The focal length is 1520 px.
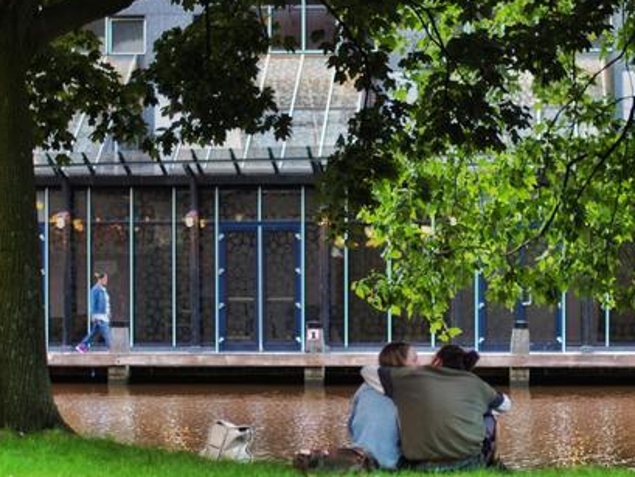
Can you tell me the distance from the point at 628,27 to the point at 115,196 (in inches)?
779

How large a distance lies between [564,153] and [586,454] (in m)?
3.53

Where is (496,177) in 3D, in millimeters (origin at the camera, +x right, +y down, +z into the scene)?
(2102, -713, 17905)

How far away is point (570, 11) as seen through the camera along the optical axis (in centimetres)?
1542

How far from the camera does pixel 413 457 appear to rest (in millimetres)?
10926

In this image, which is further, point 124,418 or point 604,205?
point 124,418

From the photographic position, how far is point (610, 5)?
14274 mm

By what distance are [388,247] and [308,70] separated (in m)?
17.7

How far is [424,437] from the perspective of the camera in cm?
1088

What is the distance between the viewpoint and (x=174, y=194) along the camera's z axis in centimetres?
3388

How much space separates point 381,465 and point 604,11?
18.4 ft

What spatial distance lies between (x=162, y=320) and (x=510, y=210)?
17.3m

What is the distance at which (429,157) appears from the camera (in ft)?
56.8

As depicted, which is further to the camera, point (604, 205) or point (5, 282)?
point (604, 205)

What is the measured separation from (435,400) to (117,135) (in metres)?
8.38

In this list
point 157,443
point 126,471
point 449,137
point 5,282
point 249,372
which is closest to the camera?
point 126,471

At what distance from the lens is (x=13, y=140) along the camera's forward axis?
12.4 m

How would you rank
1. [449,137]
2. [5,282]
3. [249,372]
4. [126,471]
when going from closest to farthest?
[126,471] < [5,282] < [449,137] < [249,372]

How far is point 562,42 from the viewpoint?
14616mm

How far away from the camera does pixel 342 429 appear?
20594 mm

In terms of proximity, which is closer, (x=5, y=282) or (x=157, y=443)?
(x=5, y=282)

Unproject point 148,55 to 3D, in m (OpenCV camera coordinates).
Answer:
(-4.01, -4.34, 36.20)

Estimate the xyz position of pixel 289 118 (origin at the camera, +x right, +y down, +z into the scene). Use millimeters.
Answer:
(-306, -1308, 16687)
